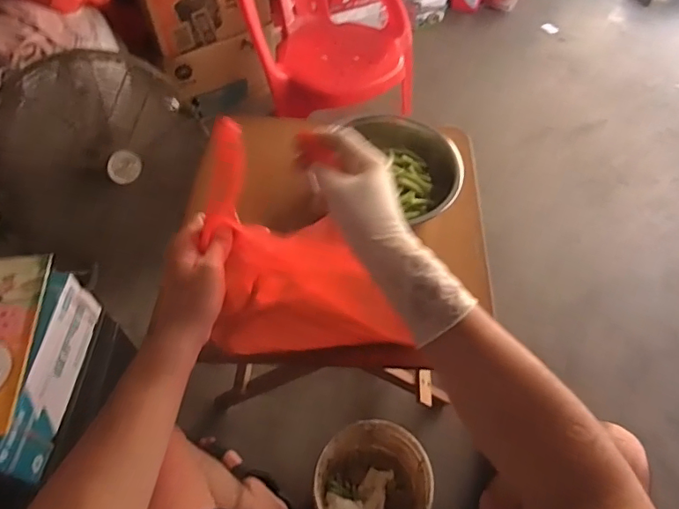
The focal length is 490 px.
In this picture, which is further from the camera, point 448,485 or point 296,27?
point 296,27

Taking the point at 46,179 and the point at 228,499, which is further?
the point at 46,179

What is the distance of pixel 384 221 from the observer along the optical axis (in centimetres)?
39.4

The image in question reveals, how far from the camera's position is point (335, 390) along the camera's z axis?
1139 mm

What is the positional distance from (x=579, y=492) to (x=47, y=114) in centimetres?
111.7

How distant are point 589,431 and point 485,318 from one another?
0.106 metres

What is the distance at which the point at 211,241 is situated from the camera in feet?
1.620

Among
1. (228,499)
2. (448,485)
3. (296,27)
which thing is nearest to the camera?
(228,499)

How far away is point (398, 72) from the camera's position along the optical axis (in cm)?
140.1

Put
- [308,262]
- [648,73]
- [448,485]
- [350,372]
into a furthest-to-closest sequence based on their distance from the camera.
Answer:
[648,73] → [350,372] → [448,485] → [308,262]

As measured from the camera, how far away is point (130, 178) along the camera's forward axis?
113.8 cm

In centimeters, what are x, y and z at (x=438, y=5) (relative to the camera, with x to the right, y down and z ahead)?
(41.6, -103.2, 197.0)

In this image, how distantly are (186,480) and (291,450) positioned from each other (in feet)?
1.799

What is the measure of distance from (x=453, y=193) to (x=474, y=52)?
143.5cm

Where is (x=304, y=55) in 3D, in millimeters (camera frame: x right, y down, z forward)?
(-92, -560, 1373)

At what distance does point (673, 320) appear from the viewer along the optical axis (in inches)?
48.17

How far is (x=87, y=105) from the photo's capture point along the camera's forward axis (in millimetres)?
1077

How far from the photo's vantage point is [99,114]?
1082mm

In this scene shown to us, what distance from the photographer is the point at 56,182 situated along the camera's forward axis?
3.543ft

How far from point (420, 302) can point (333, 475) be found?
75.0 centimetres

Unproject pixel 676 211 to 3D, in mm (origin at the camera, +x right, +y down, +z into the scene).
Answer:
(1071, -135, 1464)

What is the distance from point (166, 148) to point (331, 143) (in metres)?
0.889

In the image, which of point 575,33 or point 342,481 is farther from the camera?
point 575,33
